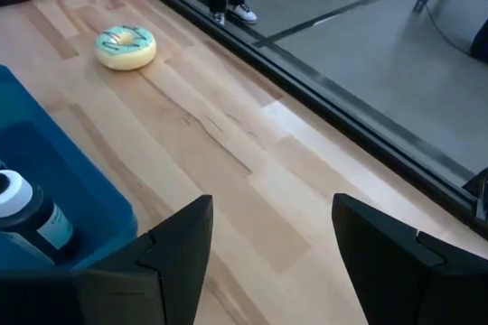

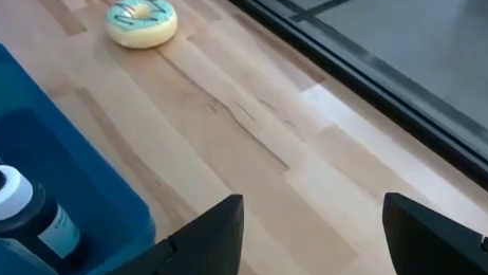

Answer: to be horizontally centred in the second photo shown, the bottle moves right.
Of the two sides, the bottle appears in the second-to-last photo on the left.
